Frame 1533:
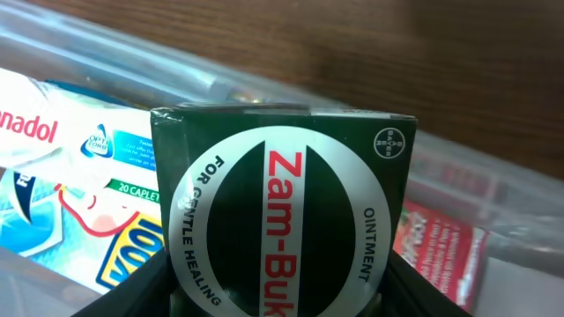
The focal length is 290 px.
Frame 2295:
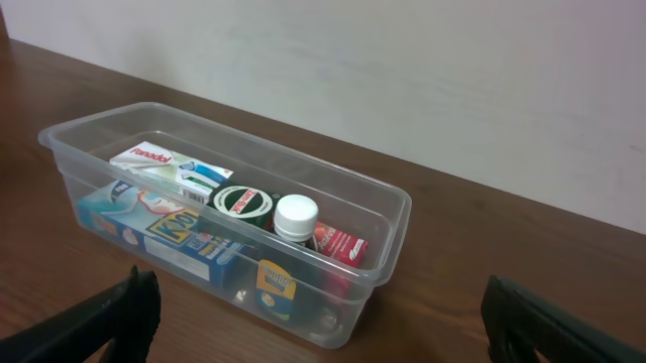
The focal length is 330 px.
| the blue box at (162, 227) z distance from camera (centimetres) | 27.9 |
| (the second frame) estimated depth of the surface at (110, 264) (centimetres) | 29.9 |
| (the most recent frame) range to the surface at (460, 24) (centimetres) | 48.1 |
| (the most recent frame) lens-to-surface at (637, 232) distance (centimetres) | 52.6 |
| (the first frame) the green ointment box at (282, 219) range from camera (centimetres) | 6.9 |
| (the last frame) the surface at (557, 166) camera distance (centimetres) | 52.5 |
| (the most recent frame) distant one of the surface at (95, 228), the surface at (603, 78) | surface at (603, 78) |
